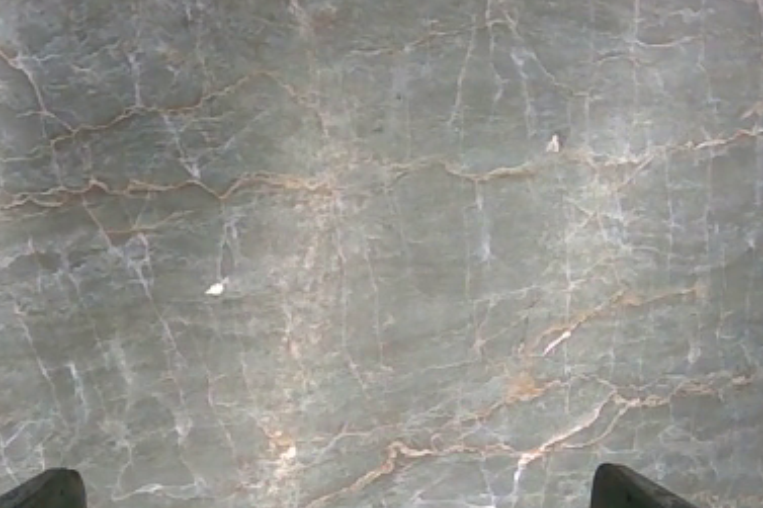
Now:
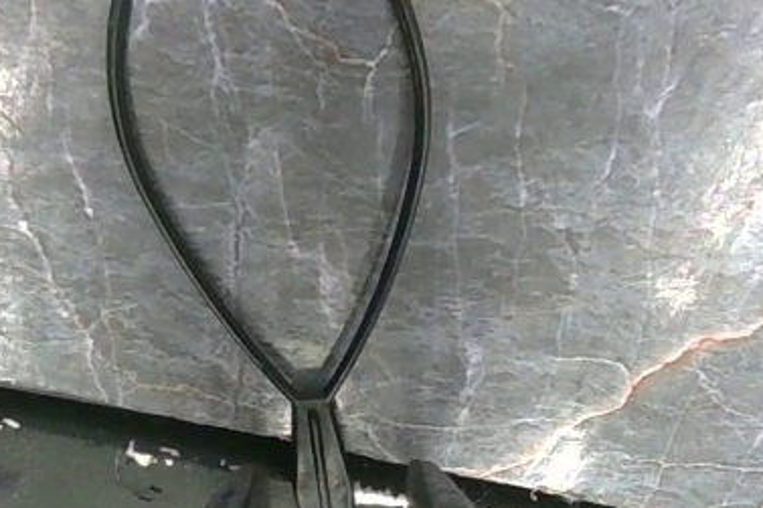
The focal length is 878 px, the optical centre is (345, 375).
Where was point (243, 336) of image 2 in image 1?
out of view
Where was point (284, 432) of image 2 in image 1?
out of view
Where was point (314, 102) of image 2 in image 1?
out of view
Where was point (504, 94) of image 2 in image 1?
out of view
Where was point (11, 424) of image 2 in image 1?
out of view
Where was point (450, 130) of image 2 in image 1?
out of view
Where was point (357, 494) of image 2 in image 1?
out of view
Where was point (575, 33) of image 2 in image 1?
out of view
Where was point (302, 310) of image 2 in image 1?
out of view
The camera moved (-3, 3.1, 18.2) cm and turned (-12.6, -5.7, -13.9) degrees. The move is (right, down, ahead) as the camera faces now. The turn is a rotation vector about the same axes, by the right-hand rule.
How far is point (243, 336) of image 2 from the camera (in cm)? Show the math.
Match in image 1: out of view, so can't triangulate
Depth ≈ 13.1 cm
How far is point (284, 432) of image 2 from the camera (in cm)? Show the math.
Match in image 1: out of view, so can't triangulate
Depth ≈ 14.6 cm
